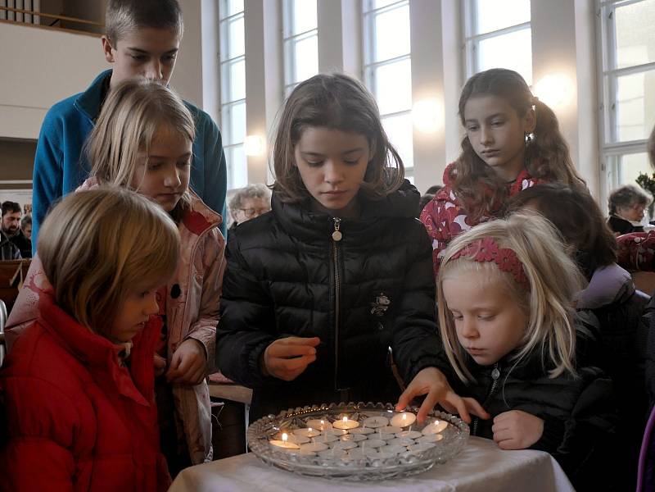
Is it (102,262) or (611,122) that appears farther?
(611,122)

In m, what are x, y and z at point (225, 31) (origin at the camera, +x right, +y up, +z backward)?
(-1.99, 4.19, -14.20)

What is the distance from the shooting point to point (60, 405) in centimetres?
143

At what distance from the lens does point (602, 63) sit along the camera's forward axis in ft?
27.6

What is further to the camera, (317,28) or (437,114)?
(317,28)

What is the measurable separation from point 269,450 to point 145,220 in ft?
1.97

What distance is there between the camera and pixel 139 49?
2225 mm

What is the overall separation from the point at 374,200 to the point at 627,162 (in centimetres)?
734

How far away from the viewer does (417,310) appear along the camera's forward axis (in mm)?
1877

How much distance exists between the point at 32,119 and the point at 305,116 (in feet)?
39.3

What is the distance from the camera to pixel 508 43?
944 cm

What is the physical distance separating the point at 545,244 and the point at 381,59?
32.3 feet

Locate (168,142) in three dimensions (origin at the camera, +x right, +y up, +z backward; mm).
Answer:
(-421, 274, -1921)

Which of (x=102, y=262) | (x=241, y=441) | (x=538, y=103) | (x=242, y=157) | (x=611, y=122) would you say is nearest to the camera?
(x=102, y=262)

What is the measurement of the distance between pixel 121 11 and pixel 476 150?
4.23 ft

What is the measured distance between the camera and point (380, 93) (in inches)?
440

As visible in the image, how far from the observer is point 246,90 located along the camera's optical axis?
1287 centimetres

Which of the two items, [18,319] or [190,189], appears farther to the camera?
[190,189]

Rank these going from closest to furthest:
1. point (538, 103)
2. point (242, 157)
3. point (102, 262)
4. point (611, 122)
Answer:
point (102, 262)
point (538, 103)
point (611, 122)
point (242, 157)

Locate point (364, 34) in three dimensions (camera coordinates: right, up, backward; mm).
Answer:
(580, 3297, -11305)

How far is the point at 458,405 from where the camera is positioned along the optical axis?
156 centimetres

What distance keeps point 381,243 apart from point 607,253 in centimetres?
79

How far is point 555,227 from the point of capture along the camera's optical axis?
213 cm
